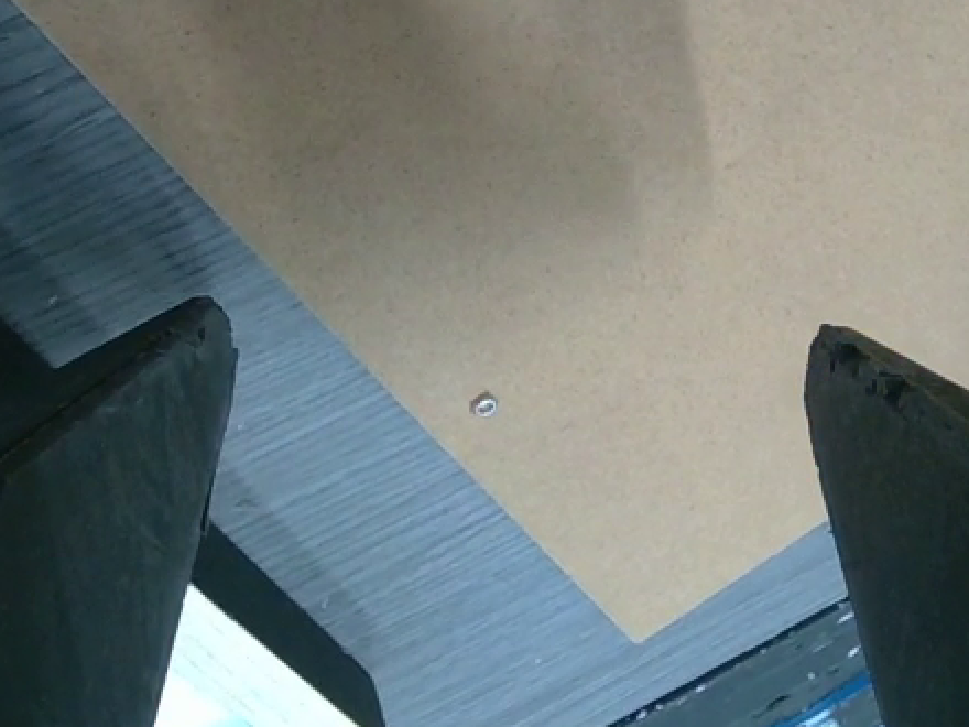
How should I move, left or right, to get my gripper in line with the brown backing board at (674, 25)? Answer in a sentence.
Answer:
To grasp the brown backing board at (674, 25), the jaws have to slide right.
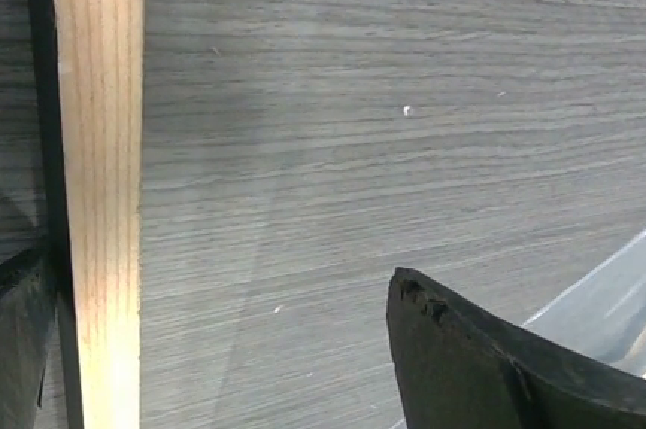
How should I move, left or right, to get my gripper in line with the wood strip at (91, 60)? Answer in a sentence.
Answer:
To grasp the wood strip at (91, 60), the jaws have to slide left.
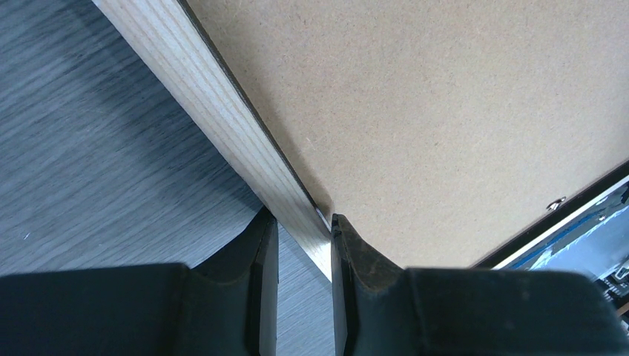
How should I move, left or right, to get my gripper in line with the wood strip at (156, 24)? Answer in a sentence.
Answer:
To grasp the wood strip at (156, 24), the jaws have to slide left.
